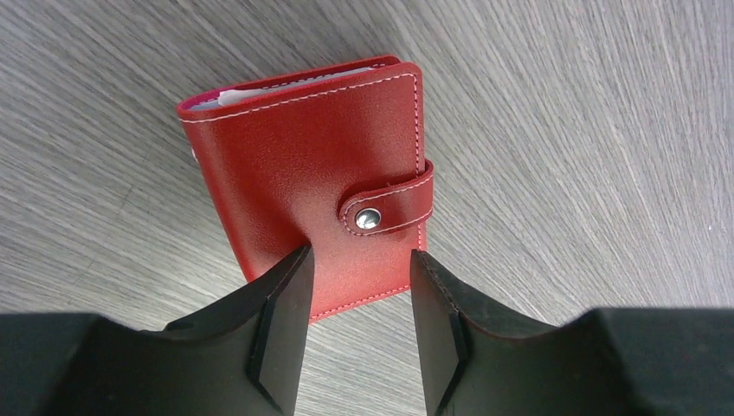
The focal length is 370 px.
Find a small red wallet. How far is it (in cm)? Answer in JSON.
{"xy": [306, 138], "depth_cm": 11.2}
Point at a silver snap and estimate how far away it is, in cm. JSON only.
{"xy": [368, 218], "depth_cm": 13.4}
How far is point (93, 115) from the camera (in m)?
0.113
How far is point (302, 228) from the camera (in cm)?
13.1
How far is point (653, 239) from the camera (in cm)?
26.2
